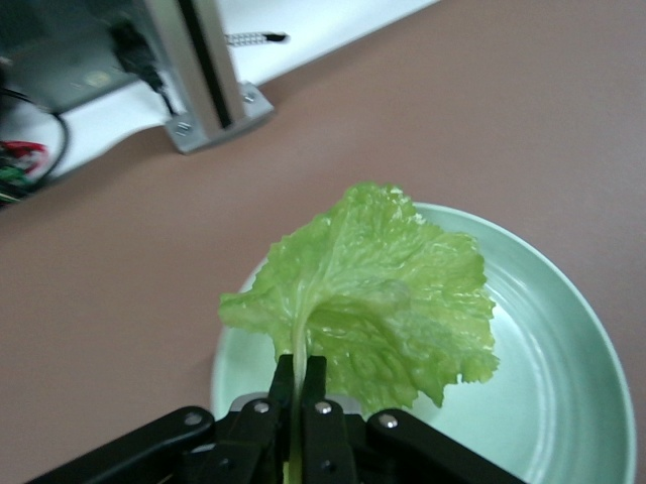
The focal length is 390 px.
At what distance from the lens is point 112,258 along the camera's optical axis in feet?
0.84

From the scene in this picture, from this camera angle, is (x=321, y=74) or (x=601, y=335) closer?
(x=601, y=335)

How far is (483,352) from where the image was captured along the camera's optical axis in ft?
0.51

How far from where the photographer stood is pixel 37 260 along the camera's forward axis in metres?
0.26

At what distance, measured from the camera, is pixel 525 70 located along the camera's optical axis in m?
0.33

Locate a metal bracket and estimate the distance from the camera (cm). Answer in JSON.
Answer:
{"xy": [206, 110], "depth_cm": 27.8}

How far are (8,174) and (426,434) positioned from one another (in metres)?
0.35

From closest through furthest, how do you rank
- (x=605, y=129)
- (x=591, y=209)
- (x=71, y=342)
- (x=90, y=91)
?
(x=71, y=342), (x=591, y=209), (x=605, y=129), (x=90, y=91)

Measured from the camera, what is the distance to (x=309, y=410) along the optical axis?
0.387 ft

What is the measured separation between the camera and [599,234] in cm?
25.1

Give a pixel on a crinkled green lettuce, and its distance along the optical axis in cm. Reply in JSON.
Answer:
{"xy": [378, 301], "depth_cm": 15.2}

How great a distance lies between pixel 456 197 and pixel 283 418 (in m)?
0.20

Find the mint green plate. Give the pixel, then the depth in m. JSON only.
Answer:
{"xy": [555, 403], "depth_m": 0.195}

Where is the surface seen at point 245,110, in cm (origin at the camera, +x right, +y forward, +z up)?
(-6.1, 29.6, 10.3)

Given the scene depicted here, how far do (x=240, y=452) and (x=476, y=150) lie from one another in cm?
26.5

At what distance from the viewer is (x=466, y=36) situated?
351 millimetres

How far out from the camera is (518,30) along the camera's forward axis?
0.35 m

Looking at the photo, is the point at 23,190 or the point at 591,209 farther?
the point at 23,190

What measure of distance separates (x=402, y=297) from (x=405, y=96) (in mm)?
220

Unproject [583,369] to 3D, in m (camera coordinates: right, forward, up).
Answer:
(0.131, 0.197, -0.063)
